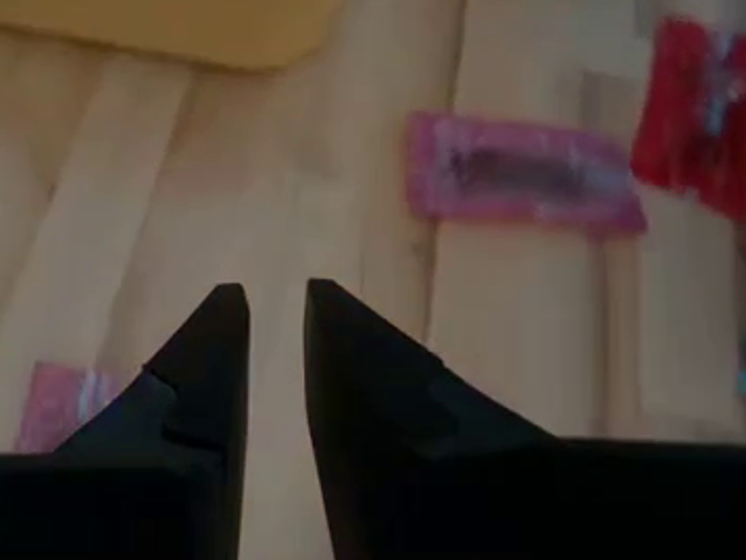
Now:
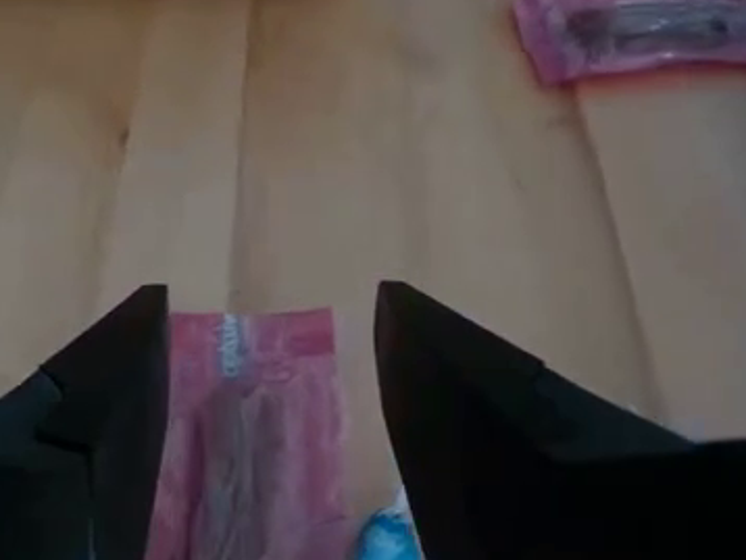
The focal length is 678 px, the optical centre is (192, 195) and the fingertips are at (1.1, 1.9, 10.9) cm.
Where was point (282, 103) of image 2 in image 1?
[192, 182]
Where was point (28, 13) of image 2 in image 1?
out of view
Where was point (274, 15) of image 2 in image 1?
[206, 95]
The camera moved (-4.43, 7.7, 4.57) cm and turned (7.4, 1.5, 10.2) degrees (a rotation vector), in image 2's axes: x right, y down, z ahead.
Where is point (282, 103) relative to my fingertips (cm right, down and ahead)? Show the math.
Match in image 1: (192, 182)
Lens distortion: small
Corrected for the turn = (192, 182) rotated by (-7.4, -1.5, -10.2) degrees = (180, 271)
Disparity in y = 271 - 103 = 168 px
Pixels from centre = 271 - 195 = 76 px
Depth = (focal length * move down - pixels from centre * move ahead) / disparity = (678 * 7.7 - 76 * 4.57) / 168 = (5220.6 - 347.32) / 168 = 4873.28 / 168 = 29.0 cm
Right of the camera = (x - centre x) * depth / focal length = (282 - 192) * 29.0 / 678 = 3.8 cm
Down from the camera = (y - centre y) * depth / focal length = (103 - 195) * 29.0 / 678 = -3.9 cm
From the fingertips = (right, down, depth) - fingertips = (3.8, -3.9, 29.0) - (1.1, 1.9, 10.9) = (2.7, -5.8, 18.1) cm
Between the fingers? no
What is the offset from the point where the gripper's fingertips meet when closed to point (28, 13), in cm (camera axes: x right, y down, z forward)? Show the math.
Match in image 1: out of view, so can't triangulate
Depth: about 32.5 cm
Right of the camera = (x - centre x) * depth / focal length = (28 - 192) * 32.5 / 678 = -7.9 cm
Down from the camera = (y - centre y) * depth / focal length = (13 - 195) * 32.5 / 678 = -8.7 cm
From the fingertips = (right, down, depth) - fingertips = (-7.9, -8.7, 32.5) - (1.1, 1.9, 10.9) = (-9.0, -10.6, 21.6) cm
Between the fingers? no
